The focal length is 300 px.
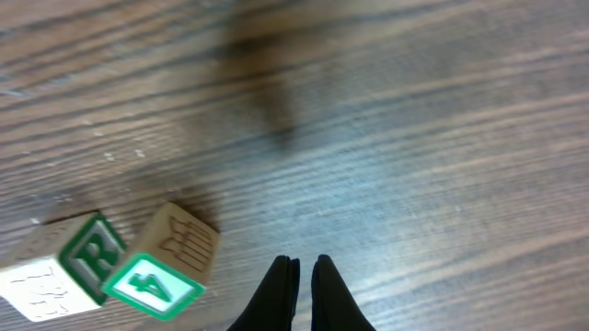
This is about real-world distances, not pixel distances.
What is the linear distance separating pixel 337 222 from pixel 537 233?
9.9 centimetres

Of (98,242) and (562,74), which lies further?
(98,242)

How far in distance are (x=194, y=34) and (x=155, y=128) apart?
39 millimetres

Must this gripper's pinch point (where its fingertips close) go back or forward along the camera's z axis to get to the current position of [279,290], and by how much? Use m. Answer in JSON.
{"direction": "back", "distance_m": 0.023}

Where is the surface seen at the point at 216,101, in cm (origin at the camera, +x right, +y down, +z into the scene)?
(-2.9, -2.4, 11.0)

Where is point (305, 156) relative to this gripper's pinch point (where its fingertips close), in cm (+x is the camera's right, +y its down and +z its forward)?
(0.5, -3.8, 2.7)

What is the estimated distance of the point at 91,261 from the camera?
122mm

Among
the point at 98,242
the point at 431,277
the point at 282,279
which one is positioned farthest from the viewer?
the point at 431,277

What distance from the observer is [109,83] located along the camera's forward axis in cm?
10.6

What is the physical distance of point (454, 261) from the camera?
0.152 meters

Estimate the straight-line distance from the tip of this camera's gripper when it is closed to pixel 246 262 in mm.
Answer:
61

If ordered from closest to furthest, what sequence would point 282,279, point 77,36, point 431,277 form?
point 282,279 < point 77,36 < point 431,277

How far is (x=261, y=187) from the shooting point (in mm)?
129

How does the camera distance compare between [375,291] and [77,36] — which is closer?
[77,36]

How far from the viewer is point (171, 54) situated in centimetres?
10.2

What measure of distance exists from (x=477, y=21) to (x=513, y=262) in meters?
0.124

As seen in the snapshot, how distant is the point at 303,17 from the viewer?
0.320 ft

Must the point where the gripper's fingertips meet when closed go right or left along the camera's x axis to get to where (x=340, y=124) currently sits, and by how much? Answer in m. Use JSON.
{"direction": "right", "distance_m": 0.018}

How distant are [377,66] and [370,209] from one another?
0.205 feet

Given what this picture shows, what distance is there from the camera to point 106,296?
0.124 metres

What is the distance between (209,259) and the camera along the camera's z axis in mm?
124

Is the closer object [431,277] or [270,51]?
[270,51]

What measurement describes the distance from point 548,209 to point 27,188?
0.763ft

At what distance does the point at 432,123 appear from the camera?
0.116 meters

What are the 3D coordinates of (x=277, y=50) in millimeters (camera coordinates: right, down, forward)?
(-6, -40, 102)

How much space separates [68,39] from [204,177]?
6.6cm

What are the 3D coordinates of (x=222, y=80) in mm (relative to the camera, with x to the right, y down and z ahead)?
(-26, -31, 107)
